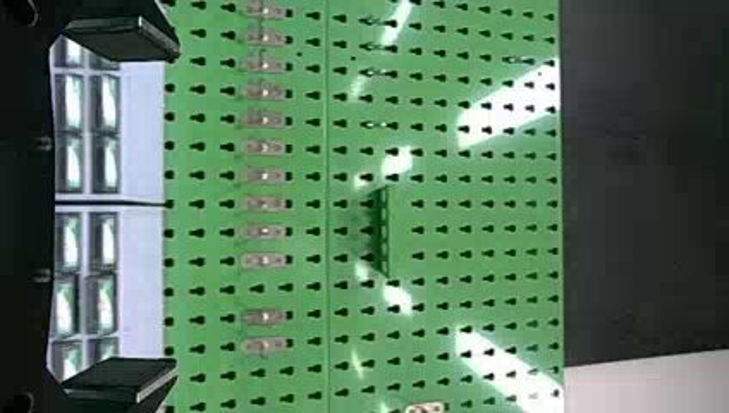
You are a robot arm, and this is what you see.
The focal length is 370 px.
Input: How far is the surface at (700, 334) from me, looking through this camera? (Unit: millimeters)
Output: The surface at (700, 334) sits about 933 millimeters away.
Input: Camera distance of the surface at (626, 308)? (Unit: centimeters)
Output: Close to 88.9 centimeters.
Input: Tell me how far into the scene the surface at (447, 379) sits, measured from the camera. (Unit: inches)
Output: That's 28.5 inches.
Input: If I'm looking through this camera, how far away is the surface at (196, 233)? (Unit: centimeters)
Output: Around 64.8 centimeters.
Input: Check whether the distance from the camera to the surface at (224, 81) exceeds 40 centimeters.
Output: yes
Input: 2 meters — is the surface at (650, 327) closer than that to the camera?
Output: yes
